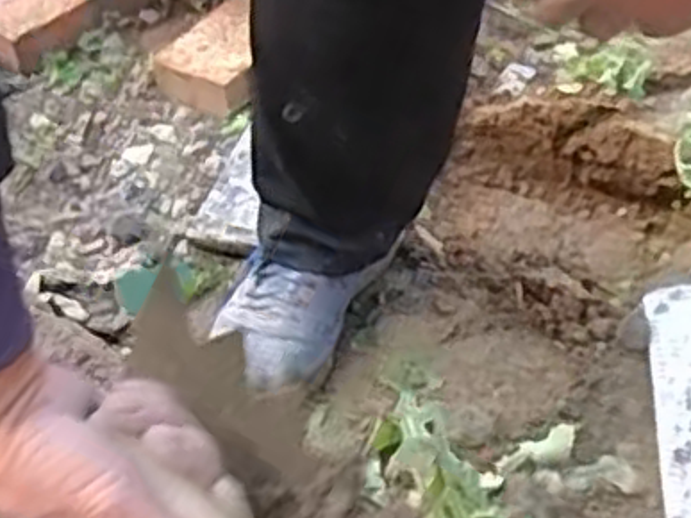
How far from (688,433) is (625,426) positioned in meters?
0.049

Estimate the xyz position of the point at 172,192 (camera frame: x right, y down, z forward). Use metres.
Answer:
(-0.179, -0.068, 1.052)

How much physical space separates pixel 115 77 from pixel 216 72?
0.145 m

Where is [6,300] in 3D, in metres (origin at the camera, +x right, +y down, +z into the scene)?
(-0.135, 0.017, 0.398)

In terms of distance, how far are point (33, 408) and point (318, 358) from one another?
43.4 cm

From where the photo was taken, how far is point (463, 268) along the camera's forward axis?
912mm

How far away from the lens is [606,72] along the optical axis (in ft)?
3.338

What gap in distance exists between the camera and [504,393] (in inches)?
32.04

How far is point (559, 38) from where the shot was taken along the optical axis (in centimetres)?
117.1

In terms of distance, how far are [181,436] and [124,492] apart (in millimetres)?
43

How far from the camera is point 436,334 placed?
2.809 feet

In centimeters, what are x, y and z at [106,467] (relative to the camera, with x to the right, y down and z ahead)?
(-9.5, 8.2, 39.3)

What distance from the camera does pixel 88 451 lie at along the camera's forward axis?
396 mm

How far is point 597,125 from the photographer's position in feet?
3.243

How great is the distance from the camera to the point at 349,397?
81.5 cm

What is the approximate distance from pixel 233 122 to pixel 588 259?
401mm

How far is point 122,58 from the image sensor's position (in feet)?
4.081

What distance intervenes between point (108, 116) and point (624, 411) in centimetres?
66.0
